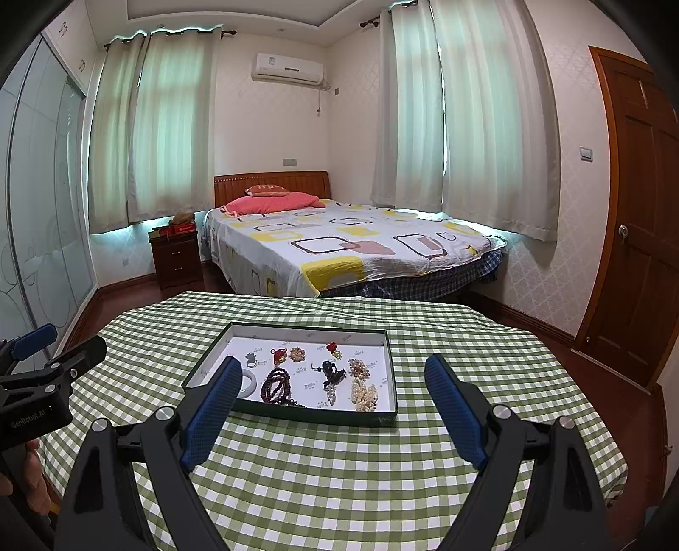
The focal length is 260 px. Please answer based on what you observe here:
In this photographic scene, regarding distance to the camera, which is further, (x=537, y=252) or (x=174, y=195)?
(x=174, y=195)

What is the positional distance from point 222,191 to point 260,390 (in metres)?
2.460

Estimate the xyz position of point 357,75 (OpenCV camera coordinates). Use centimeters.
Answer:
(27.6, -231.7, 207.0)

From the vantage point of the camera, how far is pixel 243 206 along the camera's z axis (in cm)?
214.8

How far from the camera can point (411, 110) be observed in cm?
165.4

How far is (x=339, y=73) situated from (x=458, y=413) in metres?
3.400

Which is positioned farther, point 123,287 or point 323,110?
point 323,110

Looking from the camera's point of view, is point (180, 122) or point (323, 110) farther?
point (323, 110)

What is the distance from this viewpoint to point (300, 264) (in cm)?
78.2

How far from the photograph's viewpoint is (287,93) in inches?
91.33

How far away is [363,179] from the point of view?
249.3 cm

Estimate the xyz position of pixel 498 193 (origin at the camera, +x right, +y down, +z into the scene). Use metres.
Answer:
(1.047, -0.621, 1.313)

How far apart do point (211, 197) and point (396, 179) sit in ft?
5.664

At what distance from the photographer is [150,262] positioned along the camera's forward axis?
2159 mm

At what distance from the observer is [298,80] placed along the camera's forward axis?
2.238 m

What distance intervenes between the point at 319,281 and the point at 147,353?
1.704 ft

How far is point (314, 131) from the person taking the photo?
2684mm

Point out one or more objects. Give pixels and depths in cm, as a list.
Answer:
- green-check tabletop (339, 479): 25.4 cm
- nightstand (177, 257): 201.7 cm
